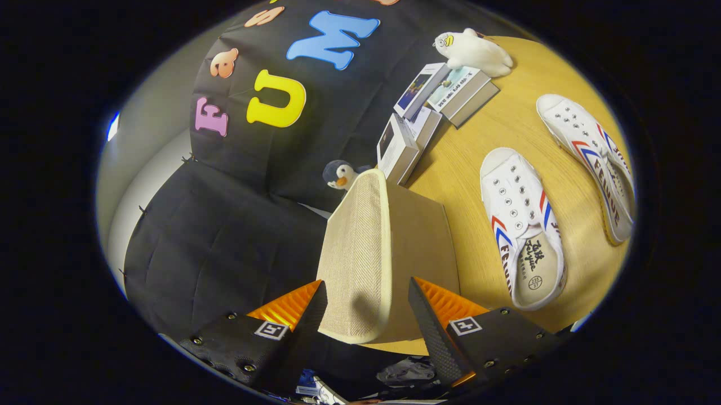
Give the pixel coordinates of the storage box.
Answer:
(422, 241)

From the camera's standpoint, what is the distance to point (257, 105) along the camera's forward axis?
678 mm

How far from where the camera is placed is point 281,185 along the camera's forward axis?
110.6 centimetres

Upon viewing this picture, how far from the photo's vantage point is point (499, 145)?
0.242 metres

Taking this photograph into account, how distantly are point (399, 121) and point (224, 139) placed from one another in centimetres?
105.1

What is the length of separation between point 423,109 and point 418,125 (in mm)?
57

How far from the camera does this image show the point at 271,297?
0.724m

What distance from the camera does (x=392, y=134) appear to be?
506 mm

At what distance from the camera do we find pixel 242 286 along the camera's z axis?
682mm

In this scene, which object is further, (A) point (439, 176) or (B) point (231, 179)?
(B) point (231, 179)

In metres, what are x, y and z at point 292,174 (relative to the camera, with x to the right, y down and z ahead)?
(-0.435, -0.242, 1.032)

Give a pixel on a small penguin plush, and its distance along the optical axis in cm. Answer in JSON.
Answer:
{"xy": [339, 173], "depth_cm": 56.3}

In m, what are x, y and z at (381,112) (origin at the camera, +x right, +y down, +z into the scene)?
(0.074, -0.504, 0.726)

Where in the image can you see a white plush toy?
(474, 50)

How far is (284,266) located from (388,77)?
1.155 meters

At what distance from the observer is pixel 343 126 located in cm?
79.3

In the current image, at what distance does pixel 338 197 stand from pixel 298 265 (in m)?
0.537

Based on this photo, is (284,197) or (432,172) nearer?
(432,172)

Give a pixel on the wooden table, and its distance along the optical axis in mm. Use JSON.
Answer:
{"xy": [507, 129], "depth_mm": 225}

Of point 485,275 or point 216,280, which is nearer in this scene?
point 485,275

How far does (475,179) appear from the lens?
11.41 inches
